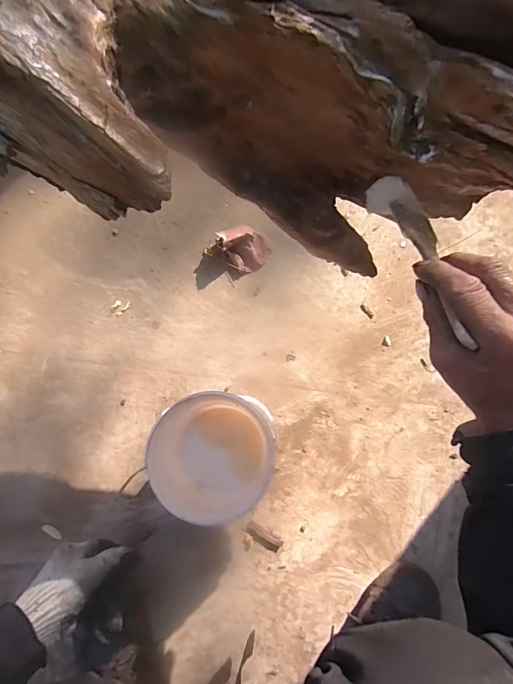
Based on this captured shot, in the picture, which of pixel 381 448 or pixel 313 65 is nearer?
pixel 313 65

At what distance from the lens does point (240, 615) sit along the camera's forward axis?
1.781 ft

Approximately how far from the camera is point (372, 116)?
0.898 ft

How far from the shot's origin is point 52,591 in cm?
40.0

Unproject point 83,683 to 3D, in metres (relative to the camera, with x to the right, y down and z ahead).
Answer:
(-0.171, 0.337, 0.365)

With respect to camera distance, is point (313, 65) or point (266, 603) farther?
point (266, 603)

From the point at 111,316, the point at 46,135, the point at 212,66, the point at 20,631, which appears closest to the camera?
the point at 46,135

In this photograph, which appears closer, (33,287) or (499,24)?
(499,24)

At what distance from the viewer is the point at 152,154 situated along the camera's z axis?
0.208 meters

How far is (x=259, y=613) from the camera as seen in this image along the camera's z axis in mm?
539

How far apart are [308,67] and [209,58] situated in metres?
0.068

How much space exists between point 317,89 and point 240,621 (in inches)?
25.76

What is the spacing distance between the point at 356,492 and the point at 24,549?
1.700ft

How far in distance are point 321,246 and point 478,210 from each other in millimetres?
501

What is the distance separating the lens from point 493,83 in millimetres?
256

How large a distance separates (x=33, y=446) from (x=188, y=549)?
0.301m

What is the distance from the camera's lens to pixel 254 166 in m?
0.317

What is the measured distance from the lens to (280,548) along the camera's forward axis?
0.557m

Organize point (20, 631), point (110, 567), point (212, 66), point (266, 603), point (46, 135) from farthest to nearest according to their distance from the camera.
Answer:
point (266, 603) > point (110, 567) > point (20, 631) > point (212, 66) > point (46, 135)

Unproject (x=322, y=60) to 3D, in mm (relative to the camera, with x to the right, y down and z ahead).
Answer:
(43, -183, 241)

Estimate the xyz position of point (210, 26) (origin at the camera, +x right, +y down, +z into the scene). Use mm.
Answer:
(-26, -179, 210)

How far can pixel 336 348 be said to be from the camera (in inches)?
25.07

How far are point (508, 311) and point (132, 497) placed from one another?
0.563 m
